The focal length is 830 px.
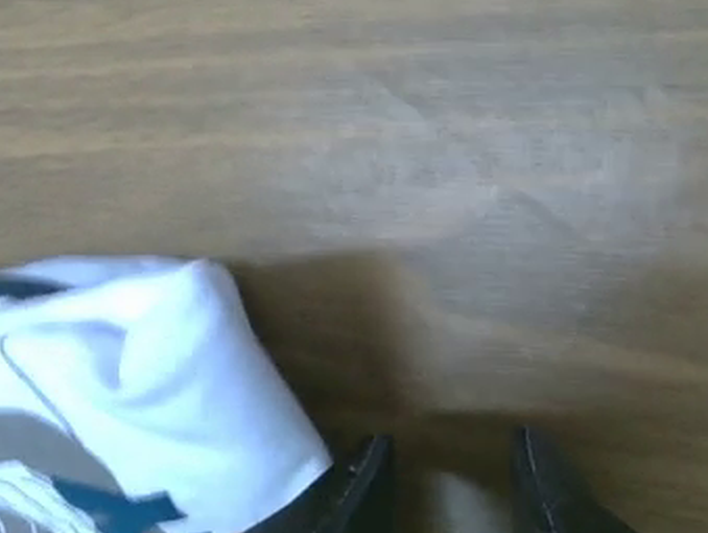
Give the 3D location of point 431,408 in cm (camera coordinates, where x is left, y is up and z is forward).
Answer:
(-1.5, -2.7, 15.4)

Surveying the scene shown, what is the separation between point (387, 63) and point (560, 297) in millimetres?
51

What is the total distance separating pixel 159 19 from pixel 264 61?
0.083ft

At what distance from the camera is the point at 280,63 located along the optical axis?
0.160 metres

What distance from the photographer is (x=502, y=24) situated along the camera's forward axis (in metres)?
0.137

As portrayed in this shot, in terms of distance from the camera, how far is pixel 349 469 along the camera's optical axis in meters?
0.121

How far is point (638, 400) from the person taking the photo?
0.437ft

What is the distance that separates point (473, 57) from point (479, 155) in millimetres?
16

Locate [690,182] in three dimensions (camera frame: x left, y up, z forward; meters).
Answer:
(-0.053, 0.013, 0.125)

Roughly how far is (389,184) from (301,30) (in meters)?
0.032

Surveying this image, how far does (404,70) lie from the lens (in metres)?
0.148

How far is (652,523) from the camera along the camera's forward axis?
0.134 meters

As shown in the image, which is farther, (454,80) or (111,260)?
(111,260)

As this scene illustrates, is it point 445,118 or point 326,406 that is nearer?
point 445,118

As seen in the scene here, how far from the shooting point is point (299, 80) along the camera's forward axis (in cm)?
15.8

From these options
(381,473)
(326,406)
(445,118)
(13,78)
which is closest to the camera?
(381,473)

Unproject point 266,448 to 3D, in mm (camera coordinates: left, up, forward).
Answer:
(15, -32, 148)

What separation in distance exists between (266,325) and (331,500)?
0.067 meters

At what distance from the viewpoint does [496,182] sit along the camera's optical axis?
141mm

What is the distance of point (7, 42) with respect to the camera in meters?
0.194

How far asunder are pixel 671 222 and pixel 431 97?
1.84 inches

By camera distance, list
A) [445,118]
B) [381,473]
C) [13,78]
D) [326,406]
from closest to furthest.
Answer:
1. [381,473]
2. [445,118]
3. [326,406]
4. [13,78]

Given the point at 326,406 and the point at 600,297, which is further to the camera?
the point at 326,406
